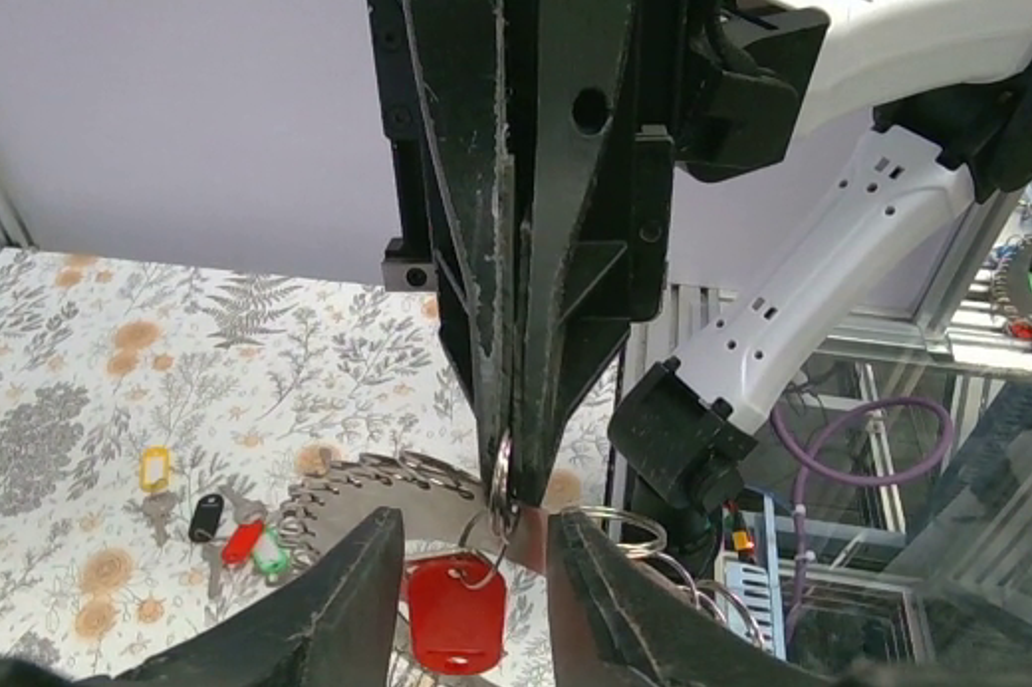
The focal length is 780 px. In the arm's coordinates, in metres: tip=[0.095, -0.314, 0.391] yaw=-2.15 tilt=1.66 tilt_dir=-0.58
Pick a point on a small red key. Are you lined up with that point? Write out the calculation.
Small red key: pixel (455, 590)
Going straight down, the gripper lands at: (469, 569)
Gap right in the picture: about -0.003 m
Gap up in the picture: about -0.001 m
Picture right, in the arm's axes = (cos(yaw), sin(yaw)) = (cos(-2.15), sin(-2.15)) = (-0.547, -0.837)
Picture up, in the arm's axes = (-sin(yaw), cos(yaw)) = (0.837, -0.547)
Move = gap right * picture right + gap up * picture up = -0.003 * (-0.547, -0.837) + (-0.001) * (0.837, -0.547) = (0.001, 0.003) m
Goal = tip + move = (0.095, -0.314) + (0.001, 0.003) = (0.096, -0.311) m
Distance to move = sqrt(0.001^2 + 0.003^2) = 0.003 m
Lined up (within 0.02 m)? 0.003 < 0.02, so yes
